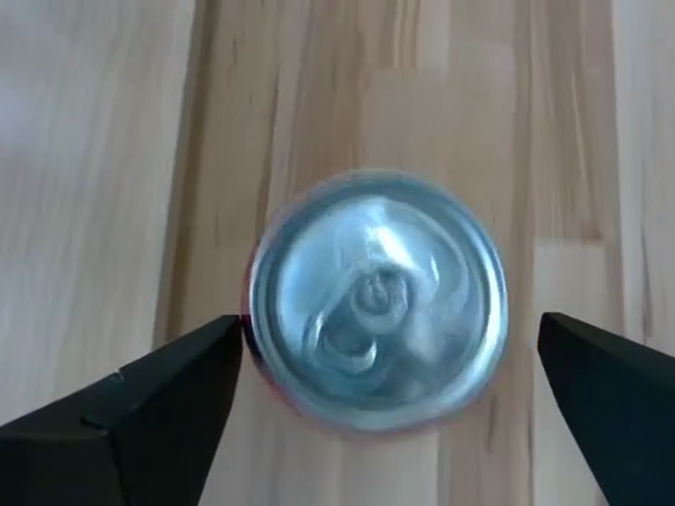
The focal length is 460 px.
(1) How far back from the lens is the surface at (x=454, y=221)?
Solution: ~10.3 cm.
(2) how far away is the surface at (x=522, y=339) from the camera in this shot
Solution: ~21.0 cm.
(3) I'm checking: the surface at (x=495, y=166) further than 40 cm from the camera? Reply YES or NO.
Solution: NO.
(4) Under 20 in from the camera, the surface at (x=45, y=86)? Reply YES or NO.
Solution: YES.
